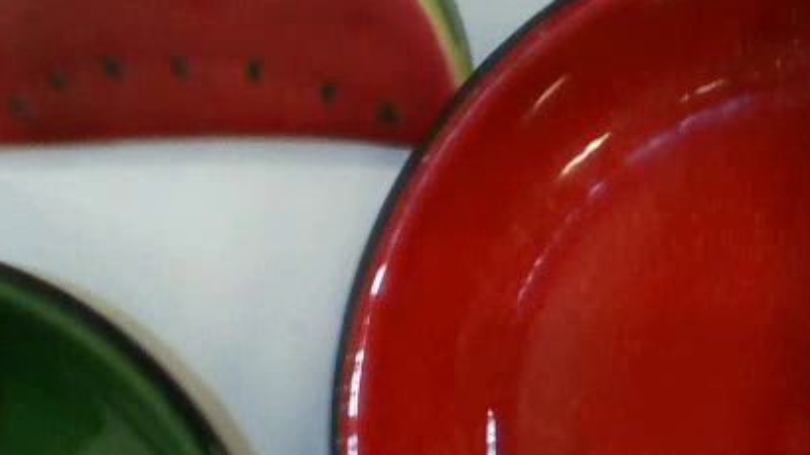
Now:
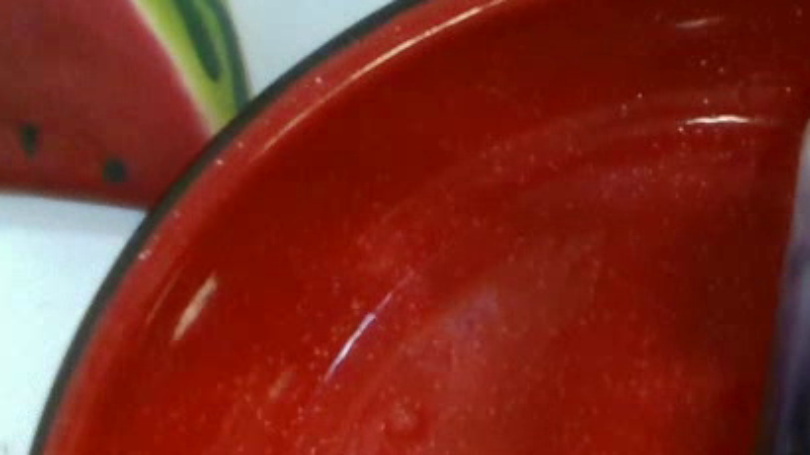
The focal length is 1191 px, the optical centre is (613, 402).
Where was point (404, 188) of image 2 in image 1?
[589, 118]
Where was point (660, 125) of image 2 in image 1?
[766, 68]
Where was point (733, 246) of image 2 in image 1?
out of view
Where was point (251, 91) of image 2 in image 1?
[475, 61]
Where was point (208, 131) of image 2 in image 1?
[454, 81]
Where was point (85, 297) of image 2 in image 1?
[359, 211]
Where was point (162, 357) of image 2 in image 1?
[431, 236]
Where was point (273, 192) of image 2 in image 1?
[508, 119]
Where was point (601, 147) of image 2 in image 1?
[724, 85]
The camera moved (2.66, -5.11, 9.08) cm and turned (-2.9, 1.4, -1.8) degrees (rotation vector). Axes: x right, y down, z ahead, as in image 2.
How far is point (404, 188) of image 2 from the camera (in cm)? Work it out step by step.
In image 1: (589, 118)
Lens distortion: small
With the camera's turn undone = (589, 118) rotated by (2.9, -1.4, 1.8) degrees = (569, 52)
Shift in x = 569 - 404 = 165 px
Pixels from centre = 569 - 613 = -44 px
Depth = (focal length * move right - pixels from centre * move ahead) / shift = (1191 * 2.66 - (-44) * 9.08) / 165 = (3168.06 - (-399.52)) / 165 = 3567.58 / 165 = 21.6 cm
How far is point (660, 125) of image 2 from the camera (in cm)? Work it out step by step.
In image 1: (766, 68)
Lens distortion: small
With the camera's turn undone = (766, 68) rotated by (2.9, -1.4, 1.8) degrees = (750, 8)
Shift in y = 8 - 125 = -117 px
Pixels from centre = 8 - 402 = -394 px
Depth = (focal length * move down - pixels from centre * move ahead) / shift = (1191 * (-5.11) - (-394) * 9.08) / (-117) = (-6086.01 - (-3577.52)) / (-117) = -2508.49 / (-117) = 21.4 cm
